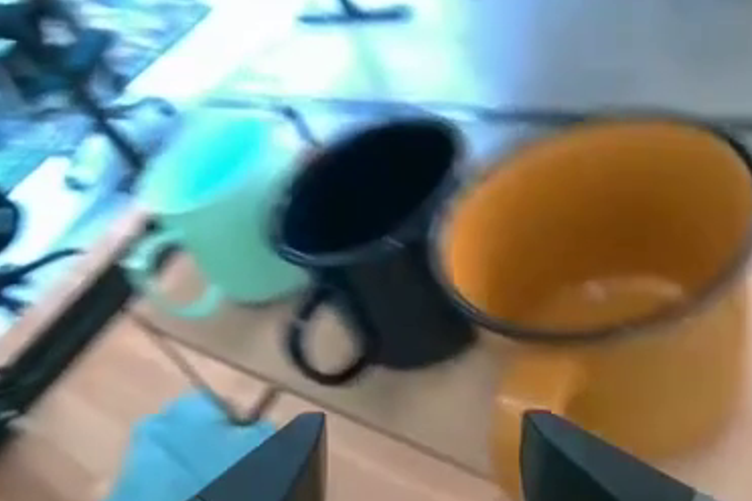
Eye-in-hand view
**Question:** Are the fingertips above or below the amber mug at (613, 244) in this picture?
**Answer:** below

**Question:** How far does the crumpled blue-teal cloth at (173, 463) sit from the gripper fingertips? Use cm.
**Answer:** about 43.0 centimetres

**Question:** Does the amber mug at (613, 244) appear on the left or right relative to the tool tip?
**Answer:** right

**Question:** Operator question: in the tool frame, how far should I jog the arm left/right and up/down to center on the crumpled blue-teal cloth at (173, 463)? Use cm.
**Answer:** 16.1 centimetres left, then 21.6 centimetres down

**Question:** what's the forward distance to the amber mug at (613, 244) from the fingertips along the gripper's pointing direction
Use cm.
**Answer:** about 17.6 centimetres

